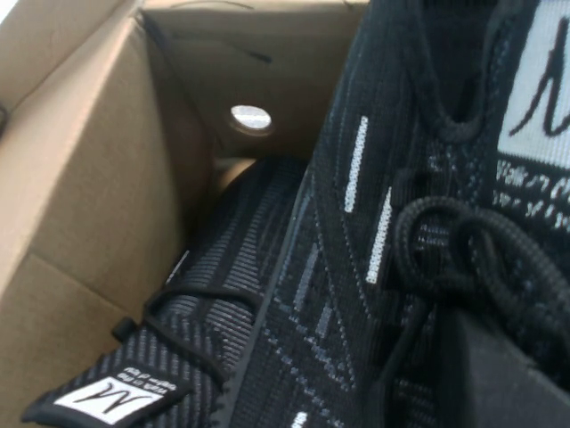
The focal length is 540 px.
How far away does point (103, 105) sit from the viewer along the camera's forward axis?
25.8cm

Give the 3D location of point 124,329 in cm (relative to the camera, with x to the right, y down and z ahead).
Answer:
(-7.2, 4.7, 24.6)

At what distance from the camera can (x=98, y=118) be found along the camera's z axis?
0.837 feet

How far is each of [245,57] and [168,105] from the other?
0.181 feet

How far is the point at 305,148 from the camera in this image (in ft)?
1.131

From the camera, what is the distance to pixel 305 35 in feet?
0.840

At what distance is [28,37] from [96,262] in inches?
6.38

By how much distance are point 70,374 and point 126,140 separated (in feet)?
0.380

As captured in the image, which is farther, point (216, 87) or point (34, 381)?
point (216, 87)

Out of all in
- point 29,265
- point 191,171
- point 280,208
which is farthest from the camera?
point 191,171

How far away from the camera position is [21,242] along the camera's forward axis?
0.224 metres

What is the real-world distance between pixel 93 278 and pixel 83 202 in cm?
3.7

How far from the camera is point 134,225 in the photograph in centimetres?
28.7

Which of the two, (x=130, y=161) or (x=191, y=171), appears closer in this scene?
(x=130, y=161)

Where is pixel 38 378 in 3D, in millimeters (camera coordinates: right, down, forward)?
(-103, 65, 232)

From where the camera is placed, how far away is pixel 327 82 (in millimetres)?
282

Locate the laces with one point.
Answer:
[462,258]

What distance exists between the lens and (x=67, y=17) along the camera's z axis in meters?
0.305
